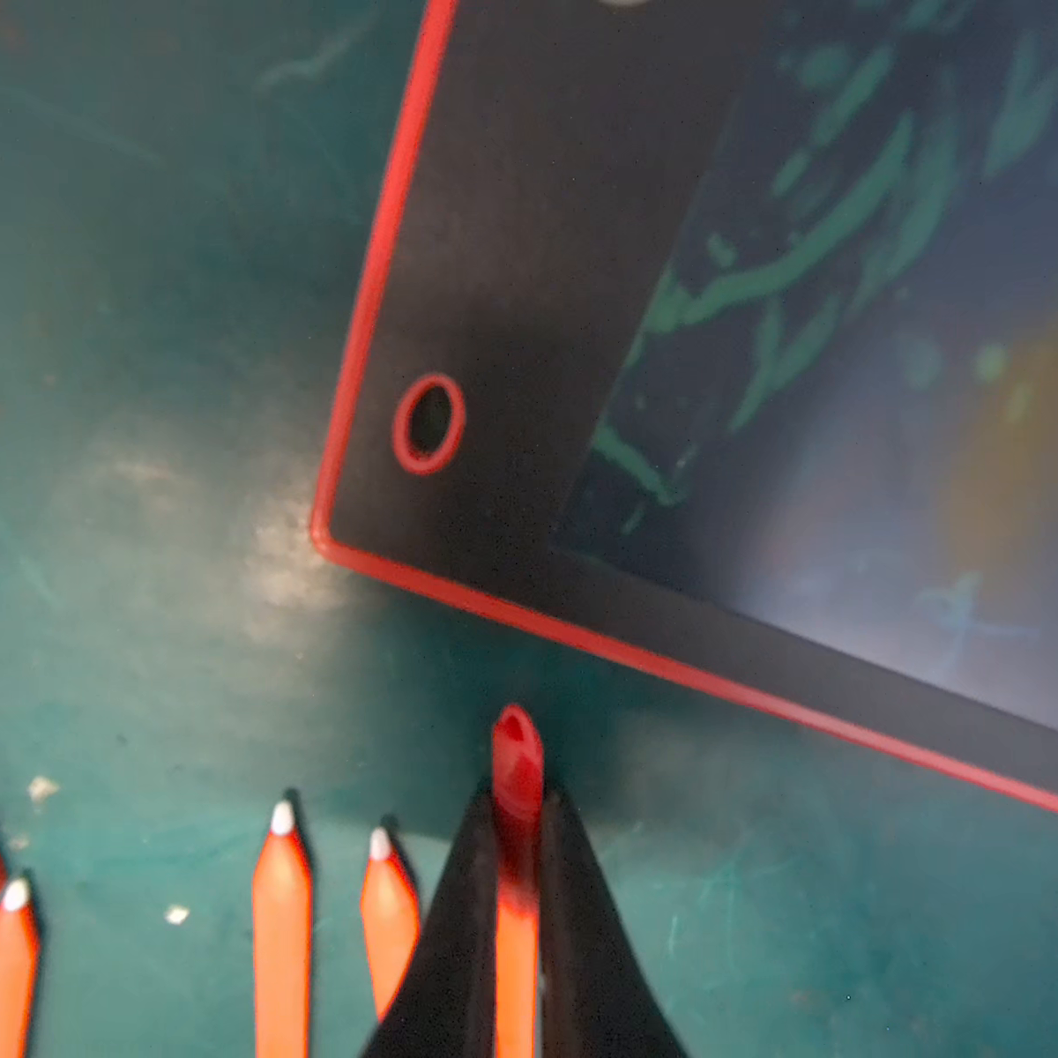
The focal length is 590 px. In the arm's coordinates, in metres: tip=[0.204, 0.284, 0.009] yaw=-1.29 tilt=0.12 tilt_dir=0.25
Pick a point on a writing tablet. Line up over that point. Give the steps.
Writing tablet: at (942, 413)
Where the gripper would land: (509, 834)
Offset right in the image ≈ 0.052 m
Offset up in the image ≈ 0.065 m
Image right, in the arm's axes = (cos(yaw), sin(yaw)) = (cos(-1.29), sin(-1.29)) = (0.277, -0.961)
Image up, in the arm's axes = (-sin(yaw), cos(yaw)) = (0.961, 0.277)
Move = offset right * image right + offset up * image up = 0.052 * (0.277, -0.961) + 0.065 * (0.961, 0.277) = (0.077, -0.032) m
Target = tip + move = (0.204, 0.284) + (0.077, -0.032) = (0.281, 0.252) m
Length of the move = sqrt(0.077^2 + (-0.032)^2) = 0.083 m
Lined up already (within 0.02 m)? 0.083 >= 0.02, so no
